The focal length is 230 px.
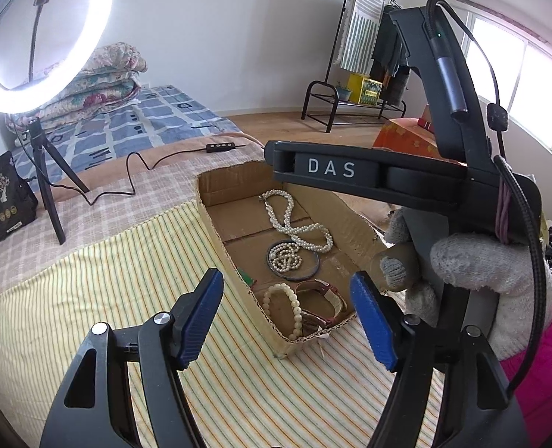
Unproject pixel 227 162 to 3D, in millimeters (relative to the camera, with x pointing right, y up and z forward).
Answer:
(-103, 131, 471)

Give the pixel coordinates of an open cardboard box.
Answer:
[217, 225]

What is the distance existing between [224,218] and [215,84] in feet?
5.04

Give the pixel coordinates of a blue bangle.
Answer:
[293, 273]

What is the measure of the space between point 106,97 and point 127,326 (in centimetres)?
101.8

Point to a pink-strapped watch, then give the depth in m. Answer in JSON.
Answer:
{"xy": [321, 307], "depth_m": 0.248}

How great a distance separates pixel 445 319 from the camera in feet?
0.30

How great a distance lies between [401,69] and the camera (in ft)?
5.26

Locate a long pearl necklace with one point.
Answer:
[291,231]

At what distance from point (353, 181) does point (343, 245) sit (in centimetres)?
25.0

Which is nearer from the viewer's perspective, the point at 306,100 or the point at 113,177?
the point at 113,177

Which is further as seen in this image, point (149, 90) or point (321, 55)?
point (321, 55)

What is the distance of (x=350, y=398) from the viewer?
176 mm

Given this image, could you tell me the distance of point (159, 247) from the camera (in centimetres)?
28.3

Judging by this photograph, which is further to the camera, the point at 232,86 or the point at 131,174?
the point at 232,86

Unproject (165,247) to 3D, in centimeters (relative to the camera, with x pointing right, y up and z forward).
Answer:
(-14.8, -3.2, 28.4)

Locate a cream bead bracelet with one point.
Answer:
(293, 303)

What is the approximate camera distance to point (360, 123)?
2068 millimetres

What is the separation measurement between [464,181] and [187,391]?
254mm

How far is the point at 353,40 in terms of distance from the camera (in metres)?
1.33

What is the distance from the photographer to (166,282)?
247 mm

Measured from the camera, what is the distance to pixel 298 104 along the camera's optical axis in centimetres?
198.4
